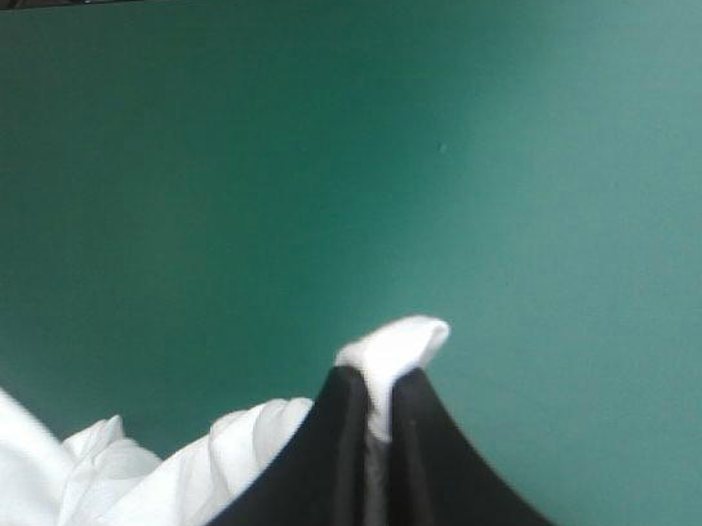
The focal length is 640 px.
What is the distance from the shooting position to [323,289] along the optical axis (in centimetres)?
36.9

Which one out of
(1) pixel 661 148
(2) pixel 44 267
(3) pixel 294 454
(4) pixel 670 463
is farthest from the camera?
(2) pixel 44 267

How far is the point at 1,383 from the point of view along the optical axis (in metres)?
0.398

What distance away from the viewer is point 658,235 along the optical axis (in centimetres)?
33.2

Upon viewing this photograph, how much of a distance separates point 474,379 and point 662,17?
257 millimetres

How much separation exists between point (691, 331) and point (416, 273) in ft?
0.460

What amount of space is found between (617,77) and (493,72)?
7.4cm

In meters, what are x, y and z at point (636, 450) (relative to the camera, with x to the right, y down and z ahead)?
(0.131, 0.086, 0.292)

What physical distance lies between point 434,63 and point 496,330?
0.190 m

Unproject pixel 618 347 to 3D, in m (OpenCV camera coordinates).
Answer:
(0.132, 0.042, 0.313)

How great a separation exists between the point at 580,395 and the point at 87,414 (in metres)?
0.270

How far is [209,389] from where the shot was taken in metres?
0.361

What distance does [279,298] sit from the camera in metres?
0.374

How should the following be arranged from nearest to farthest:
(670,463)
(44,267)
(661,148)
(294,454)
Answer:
1. (294,454)
2. (670,463)
3. (661,148)
4. (44,267)

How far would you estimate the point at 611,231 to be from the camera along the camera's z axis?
0.339 metres

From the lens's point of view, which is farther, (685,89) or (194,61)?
(194,61)

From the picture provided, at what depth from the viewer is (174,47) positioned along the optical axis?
19.25 inches

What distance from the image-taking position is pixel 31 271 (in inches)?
16.90

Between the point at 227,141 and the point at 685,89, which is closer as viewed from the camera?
the point at 685,89

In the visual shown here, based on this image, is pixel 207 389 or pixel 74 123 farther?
pixel 74 123

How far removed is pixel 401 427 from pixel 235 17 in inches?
17.93

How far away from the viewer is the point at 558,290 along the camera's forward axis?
0.333 metres

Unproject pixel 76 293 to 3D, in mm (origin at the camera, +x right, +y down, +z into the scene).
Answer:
(-173, 19, 413)
